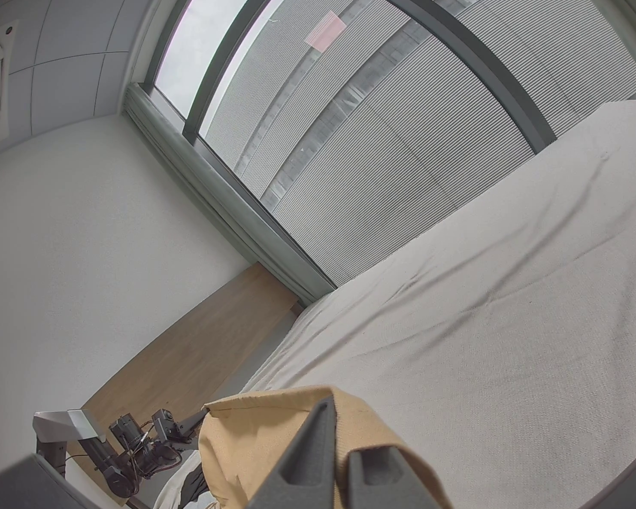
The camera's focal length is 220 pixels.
the point at [271, 375] depth from viewpoint (centimeters): 80.7
camera depth of the point at [392, 398] (centimeters): 28.4
measured depth of the point at [452, 375] (centimeters): 23.5
the point at [202, 112] ↔ the point at [314, 269] distance (centimeters): 142.0
the point at [164, 357] camera range (centimeters): 86.9
